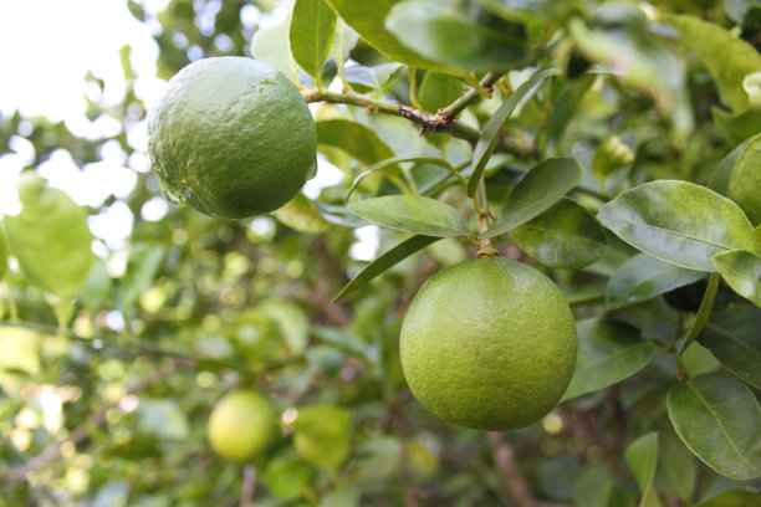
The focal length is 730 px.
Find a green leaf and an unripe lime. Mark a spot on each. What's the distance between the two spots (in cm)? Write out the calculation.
Green leaf: at (678, 223), depth ≈ 25.1 cm
Unripe lime: at (489, 344), depth ≈ 23.5 cm
Offset in the image plane ≈ 7.8 cm
Depth offset = 25.1 - 23.5 = 1.6 cm
Distance = √(offset in the image plane² + depth offset²) = √(7.8² + 1.6²) = 8.0 cm
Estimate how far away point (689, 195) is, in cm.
25.1
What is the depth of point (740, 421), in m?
0.251
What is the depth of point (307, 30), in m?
0.261
